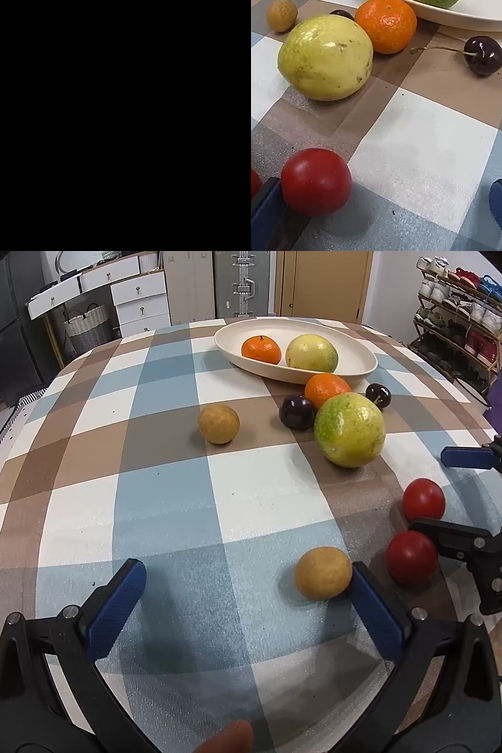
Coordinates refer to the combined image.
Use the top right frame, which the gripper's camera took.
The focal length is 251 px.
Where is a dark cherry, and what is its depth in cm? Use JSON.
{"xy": [483, 55], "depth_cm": 16.2}
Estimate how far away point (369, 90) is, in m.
0.171
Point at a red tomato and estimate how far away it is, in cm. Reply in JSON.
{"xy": [315, 181], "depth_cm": 10.7}
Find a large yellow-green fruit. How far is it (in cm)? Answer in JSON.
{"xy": [325, 57], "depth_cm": 12.9}
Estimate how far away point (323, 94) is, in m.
0.142
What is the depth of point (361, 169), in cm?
14.0
